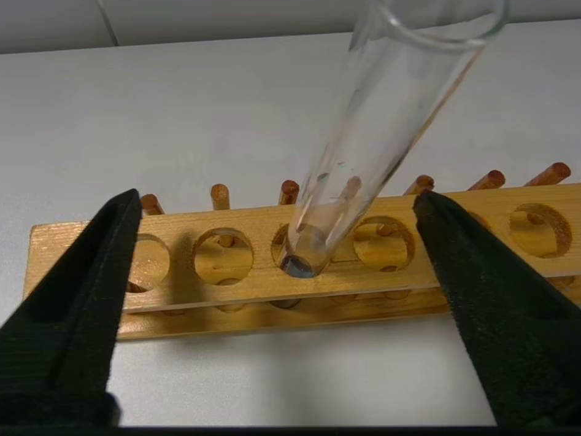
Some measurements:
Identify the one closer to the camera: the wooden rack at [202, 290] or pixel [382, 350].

Looks like the wooden rack at [202, 290].

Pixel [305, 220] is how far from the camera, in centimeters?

Maybe 11.6 centimeters.

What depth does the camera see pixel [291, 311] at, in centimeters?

21.2 centimeters or so.

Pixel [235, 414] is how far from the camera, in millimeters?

202 millimeters from the camera.

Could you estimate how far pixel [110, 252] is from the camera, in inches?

Somewhere near 3.5 inches.

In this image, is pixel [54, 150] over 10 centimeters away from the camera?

yep

